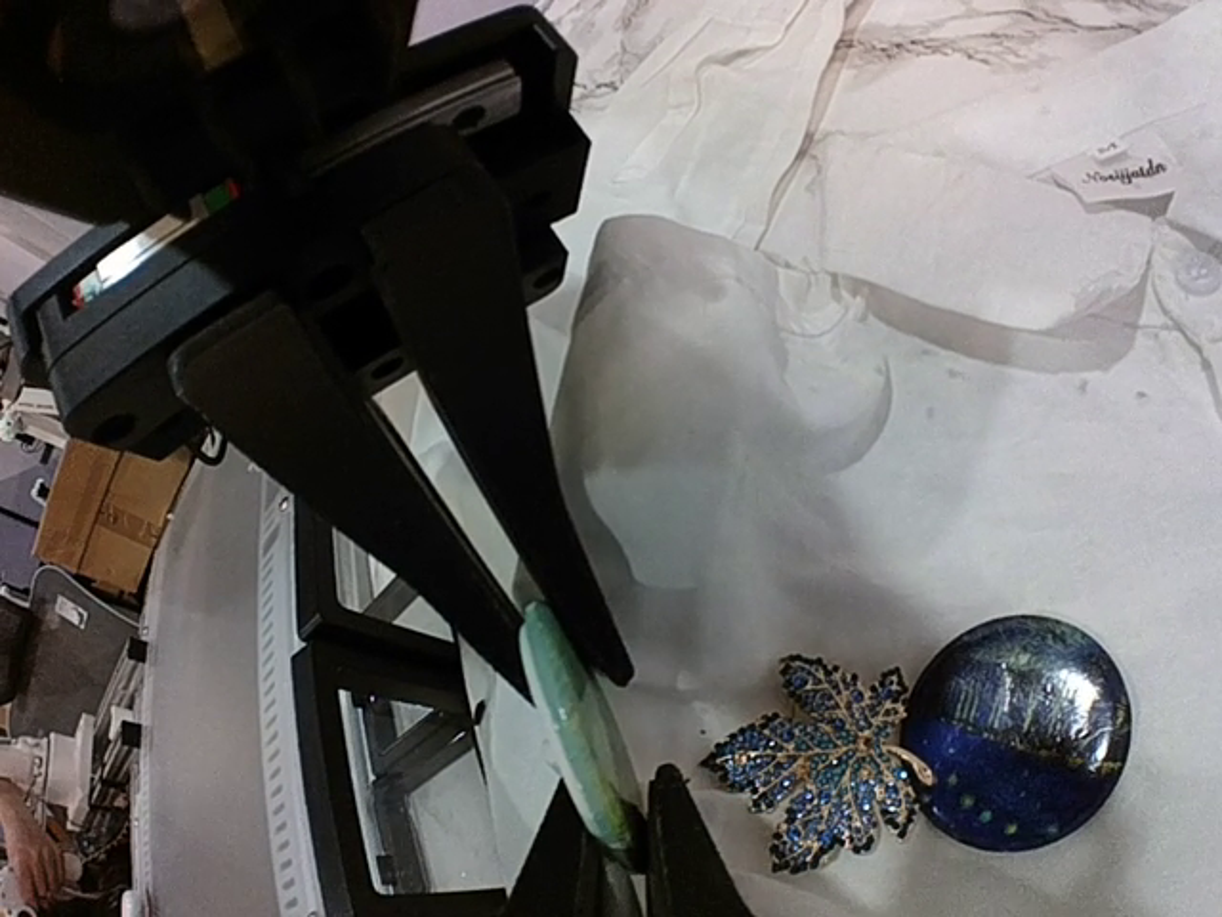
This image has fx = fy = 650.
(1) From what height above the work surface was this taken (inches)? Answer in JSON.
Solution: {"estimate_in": 5.6}
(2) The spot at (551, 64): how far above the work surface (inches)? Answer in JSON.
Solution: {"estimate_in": 4.3}
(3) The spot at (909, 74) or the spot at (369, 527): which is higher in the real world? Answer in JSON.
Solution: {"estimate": "spot at (369, 527)"}
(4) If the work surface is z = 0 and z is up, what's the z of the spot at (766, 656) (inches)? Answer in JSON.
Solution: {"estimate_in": 0.8}
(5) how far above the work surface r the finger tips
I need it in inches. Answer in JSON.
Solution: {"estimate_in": 2.4}
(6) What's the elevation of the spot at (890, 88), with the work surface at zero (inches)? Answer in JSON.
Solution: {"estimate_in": 0.0}
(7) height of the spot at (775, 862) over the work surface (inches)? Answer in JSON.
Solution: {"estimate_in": 0.9}
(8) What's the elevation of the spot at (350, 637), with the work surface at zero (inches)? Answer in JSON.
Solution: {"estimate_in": 2.8}
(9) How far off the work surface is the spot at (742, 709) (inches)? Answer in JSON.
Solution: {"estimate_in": 0.9}
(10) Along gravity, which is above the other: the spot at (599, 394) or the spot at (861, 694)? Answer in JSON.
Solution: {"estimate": "spot at (599, 394)"}
